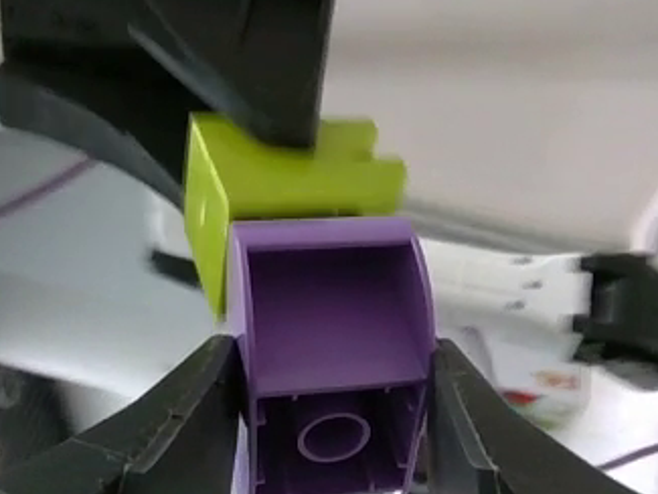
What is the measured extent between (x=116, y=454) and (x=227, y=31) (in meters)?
0.139

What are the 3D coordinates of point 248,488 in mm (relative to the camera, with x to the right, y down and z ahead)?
(-15, 44, 144)

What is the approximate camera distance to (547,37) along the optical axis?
74.9 cm

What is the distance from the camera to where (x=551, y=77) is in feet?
2.573

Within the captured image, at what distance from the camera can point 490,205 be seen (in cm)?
94.8

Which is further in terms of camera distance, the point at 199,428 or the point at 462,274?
the point at 462,274

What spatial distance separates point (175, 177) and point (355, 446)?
0.363ft

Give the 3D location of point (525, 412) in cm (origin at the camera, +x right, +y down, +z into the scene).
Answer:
(24.0, 20.2, 96.0)

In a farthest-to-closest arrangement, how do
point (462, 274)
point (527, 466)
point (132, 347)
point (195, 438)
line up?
1. point (132, 347)
2. point (462, 274)
3. point (195, 438)
4. point (527, 466)

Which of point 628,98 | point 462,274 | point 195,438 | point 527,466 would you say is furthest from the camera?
point 628,98

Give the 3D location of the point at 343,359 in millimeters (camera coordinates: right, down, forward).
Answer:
(3, 19, 137)

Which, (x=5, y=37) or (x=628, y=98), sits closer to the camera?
(x=5, y=37)

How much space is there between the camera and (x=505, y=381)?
953 mm

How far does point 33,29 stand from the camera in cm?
25.6

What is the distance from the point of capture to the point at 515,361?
0.972 meters

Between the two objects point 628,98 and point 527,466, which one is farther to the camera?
point 628,98

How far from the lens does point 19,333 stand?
364.3 centimetres

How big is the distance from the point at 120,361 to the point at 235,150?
3.607m

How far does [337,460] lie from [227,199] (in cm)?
5.7

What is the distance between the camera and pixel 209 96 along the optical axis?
19.7 centimetres

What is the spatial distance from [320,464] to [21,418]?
160.87 inches

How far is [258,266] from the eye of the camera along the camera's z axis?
0.148 m

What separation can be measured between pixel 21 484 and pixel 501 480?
0.048 m
